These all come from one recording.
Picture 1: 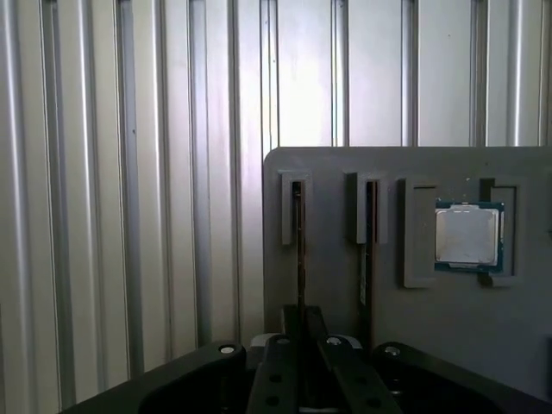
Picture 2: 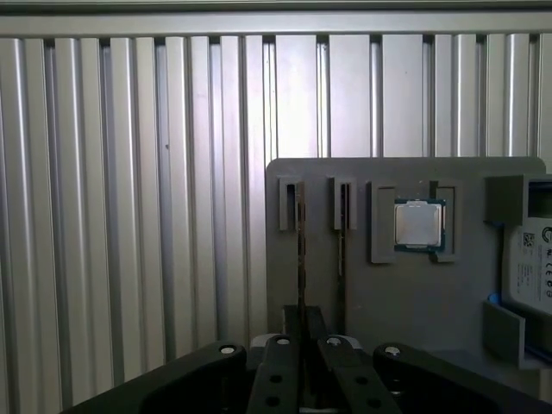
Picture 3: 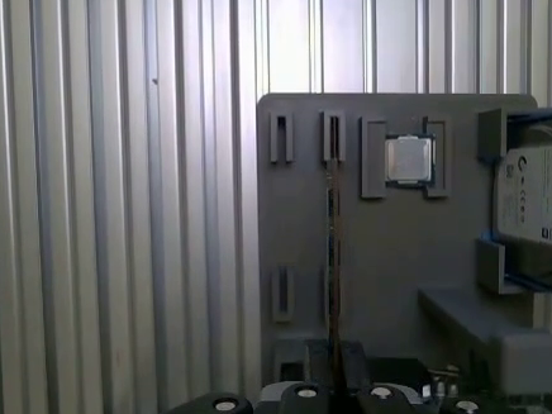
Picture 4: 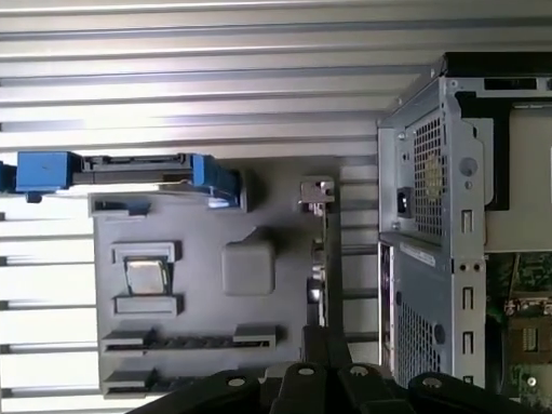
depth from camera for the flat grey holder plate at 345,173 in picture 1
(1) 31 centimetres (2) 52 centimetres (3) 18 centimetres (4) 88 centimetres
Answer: 3
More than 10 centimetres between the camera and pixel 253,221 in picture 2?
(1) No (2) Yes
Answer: 2
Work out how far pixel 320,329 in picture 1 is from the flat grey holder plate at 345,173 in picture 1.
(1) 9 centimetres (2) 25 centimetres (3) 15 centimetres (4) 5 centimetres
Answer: 1
